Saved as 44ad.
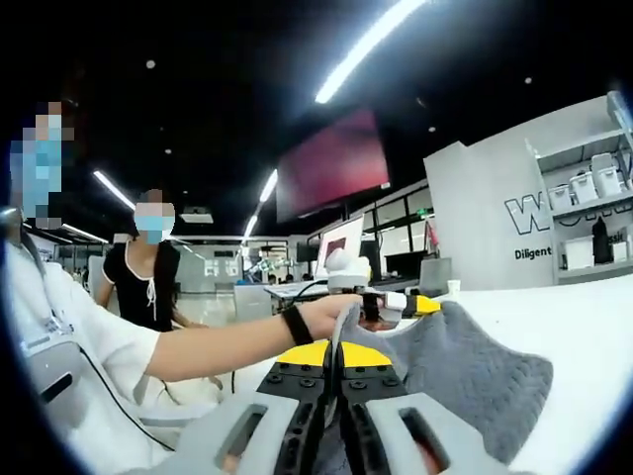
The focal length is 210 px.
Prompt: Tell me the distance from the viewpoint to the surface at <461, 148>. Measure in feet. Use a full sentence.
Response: As far as I can tell, the surface at <461, 148> is 7.5 ft from the camera.

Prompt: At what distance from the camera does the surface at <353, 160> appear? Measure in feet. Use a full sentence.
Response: The photo places the surface at <353, 160> at a depth of 2.2 ft.

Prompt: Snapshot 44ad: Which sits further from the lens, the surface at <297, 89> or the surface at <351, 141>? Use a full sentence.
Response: Of the surface at <351, 141> and the surface at <297, 89>, the one farther from the camera is the surface at <297, 89>.

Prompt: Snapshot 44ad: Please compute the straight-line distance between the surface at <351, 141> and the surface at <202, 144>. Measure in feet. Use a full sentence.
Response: The actual distance between the surface at <351, 141> and the surface at <202, 144> is close to 8.8 ft.

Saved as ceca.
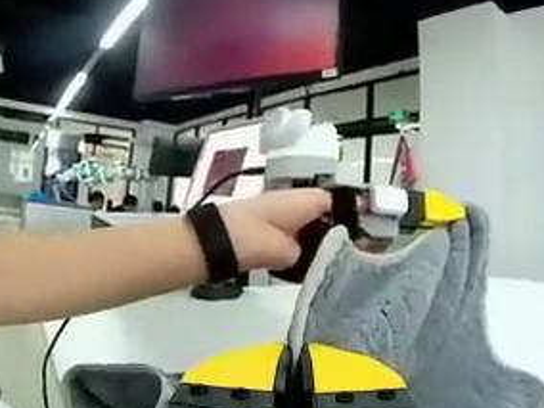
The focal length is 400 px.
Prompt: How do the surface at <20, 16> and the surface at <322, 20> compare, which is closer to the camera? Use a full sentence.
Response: Looking at the surface at <20, 16> and the surface at <322, 20>, what sits nearer the lens is the surface at <322, 20>.

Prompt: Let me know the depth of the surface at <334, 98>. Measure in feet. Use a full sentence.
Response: Seen from the camera, the surface at <334, 98> lies at a depth of 15.4 ft.

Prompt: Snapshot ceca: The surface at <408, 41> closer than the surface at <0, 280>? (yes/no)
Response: No.

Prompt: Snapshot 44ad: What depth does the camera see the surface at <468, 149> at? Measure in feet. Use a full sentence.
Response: Seen from the camera, the surface at <468, 149> lies at a depth of 7.2 ft.

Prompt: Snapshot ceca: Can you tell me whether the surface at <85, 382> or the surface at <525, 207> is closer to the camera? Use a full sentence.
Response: Looking at the surface at <85, 382> and the surface at <525, 207>, what sits nearer the lens is the surface at <85, 382>.

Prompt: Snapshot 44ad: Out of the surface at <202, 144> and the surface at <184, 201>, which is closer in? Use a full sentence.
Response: Between the surface at <202, 144> and the surface at <184, 201>, the one closer to the camera is the surface at <202, 144>.

